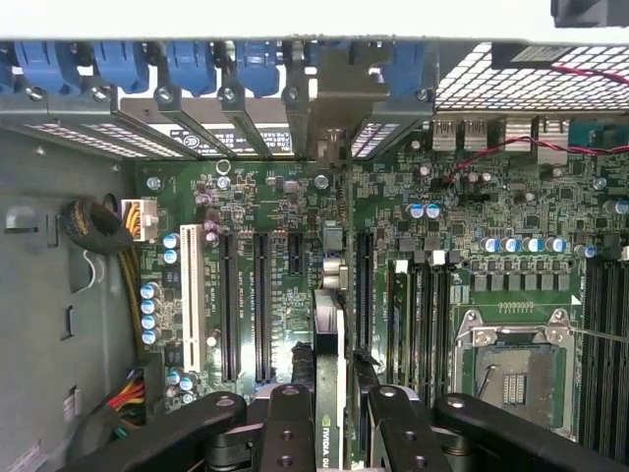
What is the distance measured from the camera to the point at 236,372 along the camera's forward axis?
0.234 m

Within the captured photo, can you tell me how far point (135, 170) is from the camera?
22.7 cm

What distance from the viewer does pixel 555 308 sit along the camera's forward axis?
0.239 meters

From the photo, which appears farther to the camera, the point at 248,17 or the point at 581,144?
the point at 581,144

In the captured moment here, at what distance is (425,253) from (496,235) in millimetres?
48

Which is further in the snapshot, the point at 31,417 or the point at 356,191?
the point at 356,191

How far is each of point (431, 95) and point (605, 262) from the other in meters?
0.182

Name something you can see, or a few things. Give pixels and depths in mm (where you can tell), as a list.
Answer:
- gpu [330, 333]
- motherboard [266, 197]: 231 mm

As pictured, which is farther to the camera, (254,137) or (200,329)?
(200,329)

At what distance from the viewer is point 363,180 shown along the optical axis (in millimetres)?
232

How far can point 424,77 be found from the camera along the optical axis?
0.120 metres

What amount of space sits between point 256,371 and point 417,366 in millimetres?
99

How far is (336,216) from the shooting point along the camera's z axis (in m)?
0.233

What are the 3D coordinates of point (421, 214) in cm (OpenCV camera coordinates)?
(6.2, -1.5, 22.4)

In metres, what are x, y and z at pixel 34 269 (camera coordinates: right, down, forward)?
(-0.113, 0.012, 0.154)

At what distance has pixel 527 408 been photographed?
24.1cm

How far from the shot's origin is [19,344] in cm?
14.6

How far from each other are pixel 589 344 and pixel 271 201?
214 mm
